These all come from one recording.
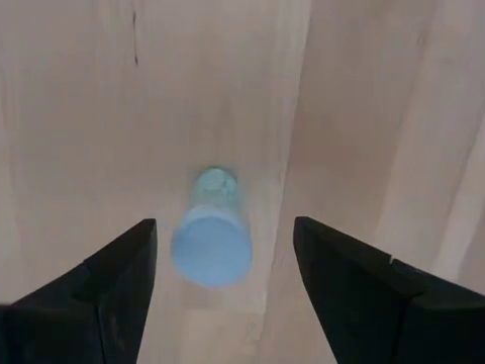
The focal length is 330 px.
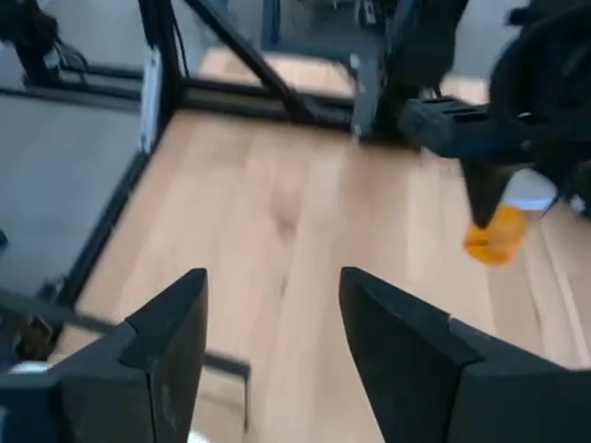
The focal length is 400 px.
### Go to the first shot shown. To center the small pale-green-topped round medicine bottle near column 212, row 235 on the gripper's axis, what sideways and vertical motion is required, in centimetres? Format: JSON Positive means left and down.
{"left_cm": 0.5, "down_cm": -0.3}

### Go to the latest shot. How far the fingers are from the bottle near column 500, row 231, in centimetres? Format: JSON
{"estimate_cm": 26.1}

